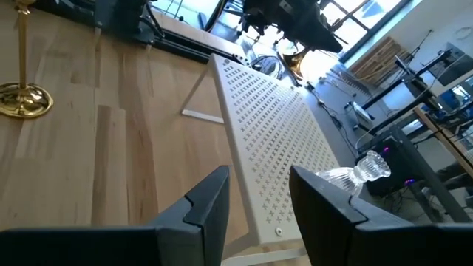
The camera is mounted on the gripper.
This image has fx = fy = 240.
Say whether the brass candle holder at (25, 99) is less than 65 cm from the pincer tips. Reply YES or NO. YES
